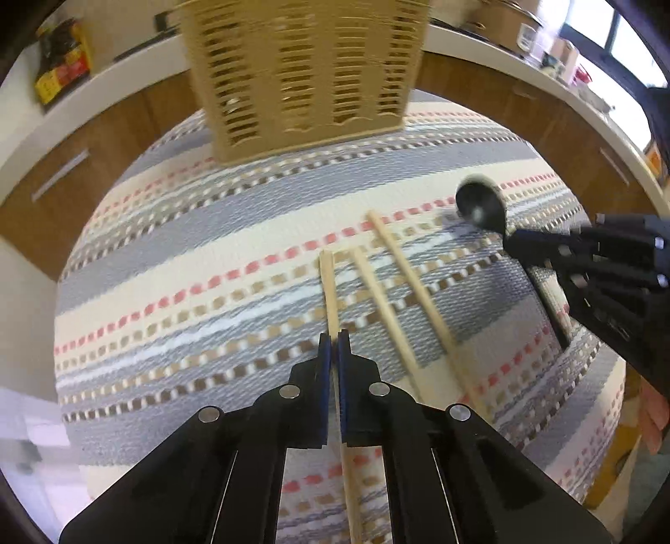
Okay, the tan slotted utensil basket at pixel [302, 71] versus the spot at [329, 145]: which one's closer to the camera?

the tan slotted utensil basket at pixel [302, 71]

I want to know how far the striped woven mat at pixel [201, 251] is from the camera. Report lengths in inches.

approx. 6.1 in

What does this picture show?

A black robot gripper reaches over a striped cloth-covered table with wooden sticks, a black utensil and a tan slotted basket on it.

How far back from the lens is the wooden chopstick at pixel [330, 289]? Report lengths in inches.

approx. 5.7 in

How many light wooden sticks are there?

There are three light wooden sticks.

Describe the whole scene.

A table covered with a striped woven cloth stands in a kitchen, with a tan slotted basket, thin wooden sticks and a black spoon-like utensil on or above it. A black gripper points in from the bottom, and another black robotic gripper comes in from the right, near the dark utensil. Behind the table are wooden cabinets with pale countertops and a window at the upper right.

